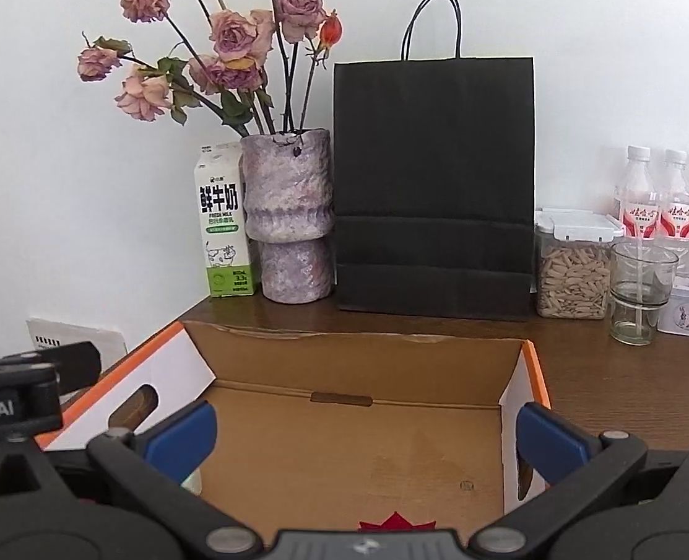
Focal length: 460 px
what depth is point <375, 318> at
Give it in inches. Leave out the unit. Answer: 24.0
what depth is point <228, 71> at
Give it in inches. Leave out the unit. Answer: 19.2
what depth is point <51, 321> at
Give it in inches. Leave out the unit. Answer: 41.7
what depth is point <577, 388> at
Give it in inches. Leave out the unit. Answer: 16.0
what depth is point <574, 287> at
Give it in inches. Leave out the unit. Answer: 21.1
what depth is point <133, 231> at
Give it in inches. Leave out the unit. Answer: 34.0
